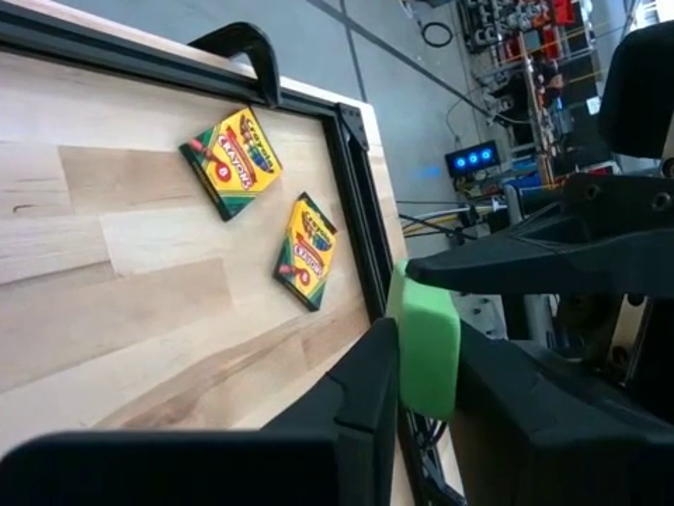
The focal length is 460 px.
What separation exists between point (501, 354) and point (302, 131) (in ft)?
1.588

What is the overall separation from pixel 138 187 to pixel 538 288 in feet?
0.974

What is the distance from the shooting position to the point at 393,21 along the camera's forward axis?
3.532 metres

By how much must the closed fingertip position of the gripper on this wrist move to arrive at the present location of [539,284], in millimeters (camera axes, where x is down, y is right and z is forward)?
(-12, 32, 4)

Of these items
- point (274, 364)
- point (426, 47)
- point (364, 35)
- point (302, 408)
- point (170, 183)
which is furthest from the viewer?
point (426, 47)

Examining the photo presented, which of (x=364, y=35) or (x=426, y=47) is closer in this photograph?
(x=364, y=35)

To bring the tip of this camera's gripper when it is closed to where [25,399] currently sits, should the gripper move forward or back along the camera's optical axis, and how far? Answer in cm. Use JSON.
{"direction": "forward", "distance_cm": 14.1}

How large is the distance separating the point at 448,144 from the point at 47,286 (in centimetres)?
429.9

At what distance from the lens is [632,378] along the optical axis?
13.7cm

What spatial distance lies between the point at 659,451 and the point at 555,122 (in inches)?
232.69

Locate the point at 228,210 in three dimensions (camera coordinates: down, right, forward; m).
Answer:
(-0.036, -0.091, 0.395)

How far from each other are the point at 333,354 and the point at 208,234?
201 mm

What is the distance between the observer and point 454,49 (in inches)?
199.39

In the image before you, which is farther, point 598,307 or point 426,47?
point 426,47

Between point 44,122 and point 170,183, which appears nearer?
point 44,122

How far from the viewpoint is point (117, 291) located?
0.305 meters

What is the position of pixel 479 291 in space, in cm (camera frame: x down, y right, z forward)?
(1.0, 3.6, 11.1)

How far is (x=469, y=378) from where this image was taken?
0.077 meters

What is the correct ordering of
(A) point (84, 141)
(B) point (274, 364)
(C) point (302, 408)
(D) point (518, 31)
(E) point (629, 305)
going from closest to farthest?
(C) point (302, 408), (E) point (629, 305), (A) point (84, 141), (B) point (274, 364), (D) point (518, 31)

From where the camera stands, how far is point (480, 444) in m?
0.072

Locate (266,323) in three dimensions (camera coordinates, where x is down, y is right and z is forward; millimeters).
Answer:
(64, -63, 419)

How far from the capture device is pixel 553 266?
4.38 inches

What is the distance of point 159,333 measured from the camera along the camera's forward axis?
1.064 ft

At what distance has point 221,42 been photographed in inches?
17.32

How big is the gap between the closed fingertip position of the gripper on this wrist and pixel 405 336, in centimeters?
2.3

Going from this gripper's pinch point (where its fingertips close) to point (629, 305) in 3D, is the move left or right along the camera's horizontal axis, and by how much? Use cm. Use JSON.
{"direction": "right", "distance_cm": 7.3}

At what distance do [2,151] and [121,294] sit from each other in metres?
0.103
